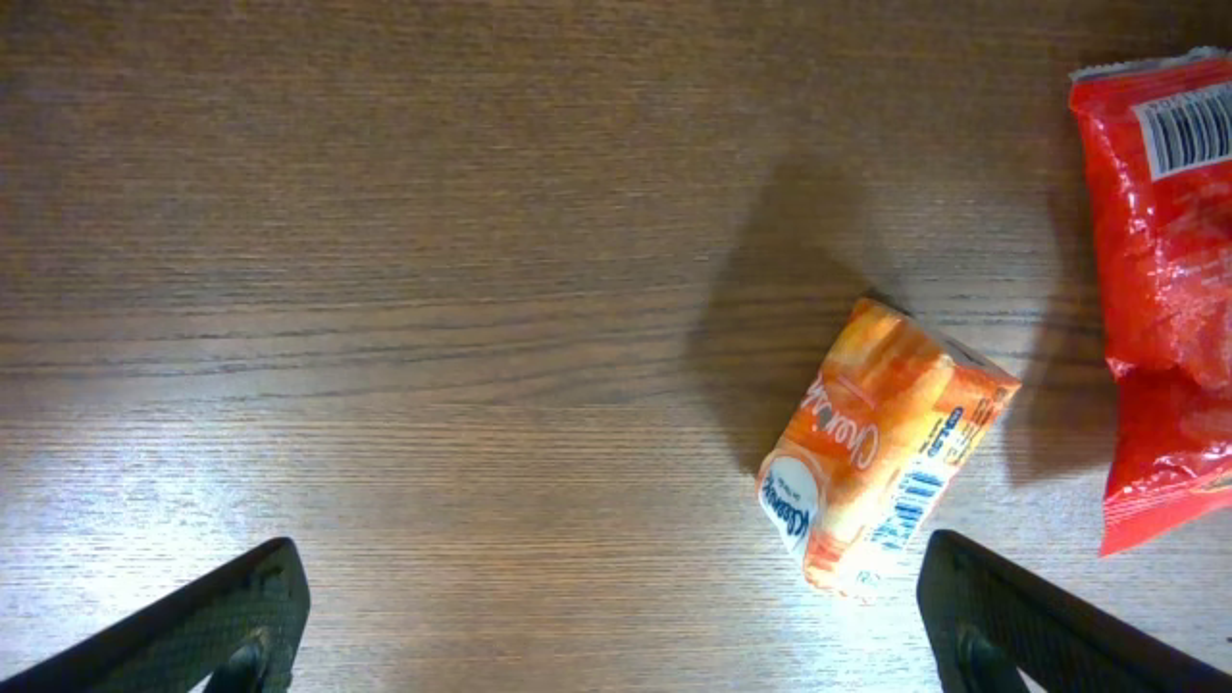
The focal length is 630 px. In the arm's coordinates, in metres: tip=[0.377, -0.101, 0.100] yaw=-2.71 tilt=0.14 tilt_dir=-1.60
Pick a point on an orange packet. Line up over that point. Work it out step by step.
Orange packet: pixel (905, 401)
Spot straight below the gripper: (592, 343)
Error right in the image: about 0.078 m
Error up in the image: about 0.000 m
Image right, in the arm's axes = (cos(yaw), sin(yaw)) = (cos(-2.71), sin(-2.71)) = (-0.908, -0.418)
Image up, in the arm's axes = (-sin(yaw), cos(yaw)) = (0.418, -0.908)
Move = error right * image right + error up * image up = 0.078 * (-0.908, -0.418) + 0.000 * (0.418, -0.908) = (-0.071, -0.033) m
Target = tip + move = (0.377, -0.101) + (-0.071, -0.033) = (0.306, -0.134) m
Distance to move = sqrt((-0.071)^2 + (-0.033)^2) = 0.078 m
Lined up already (within 0.02 m)? 0.078 >= 0.02, so no
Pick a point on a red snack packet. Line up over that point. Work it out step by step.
Red snack packet: pixel (1152, 104)
Spot straight below the gripper: (592, 343)
Error right in the image: about 0.150 m
Error up in the image: about 0.073 m
Image right, in the arm's axes = (cos(yaw), sin(yaw)) = (cos(-2.71), sin(-2.71)) = (-0.908, -0.418)
Image up, in the arm's axes = (-sin(yaw), cos(yaw)) = (0.418, -0.908)
Move = error right * image right + error up * image up = 0.150 * (-0.908, -0.418) + 0.073 * (0.418, -0.908) = (-0.106, -0.129) m
Target = tip + move = (0.377, -0.101) + (-0.106, -0.129) = (0.271, -0.230) m
Distance to move = sqrt((-0.106)^2 + (-0.129)^2) = 0.167 m
Lined up already (within 0.02 m)? 0.167 >= 0.02, so no
